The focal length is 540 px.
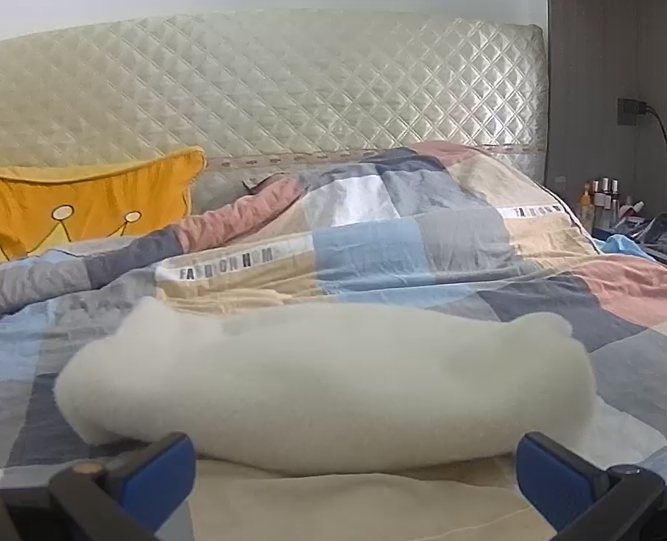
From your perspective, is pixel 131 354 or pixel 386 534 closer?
pixel 386 534

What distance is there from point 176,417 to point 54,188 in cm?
87.3

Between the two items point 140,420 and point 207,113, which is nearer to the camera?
point 140,420

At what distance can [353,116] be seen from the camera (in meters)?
1.297

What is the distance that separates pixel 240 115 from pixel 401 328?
2.959 feet

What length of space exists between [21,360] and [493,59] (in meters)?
1.304

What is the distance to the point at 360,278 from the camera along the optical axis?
2.646ft

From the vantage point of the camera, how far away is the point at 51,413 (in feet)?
1.641

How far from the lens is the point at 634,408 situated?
46.2 centimetres

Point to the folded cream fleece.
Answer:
[325,395]

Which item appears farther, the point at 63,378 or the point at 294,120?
the point at 294,120

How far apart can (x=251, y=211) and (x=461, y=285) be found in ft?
1.279

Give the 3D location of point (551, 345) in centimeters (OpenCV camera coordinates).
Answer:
(16.7, 5.6, 39.0)

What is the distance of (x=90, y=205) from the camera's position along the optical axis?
3.417ft

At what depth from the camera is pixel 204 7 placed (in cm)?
124.4

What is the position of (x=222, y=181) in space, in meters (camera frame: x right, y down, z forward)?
(-0.260, -0.210, 1.253)

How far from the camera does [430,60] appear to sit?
1310 mm

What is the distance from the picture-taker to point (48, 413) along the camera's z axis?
1.643 feet
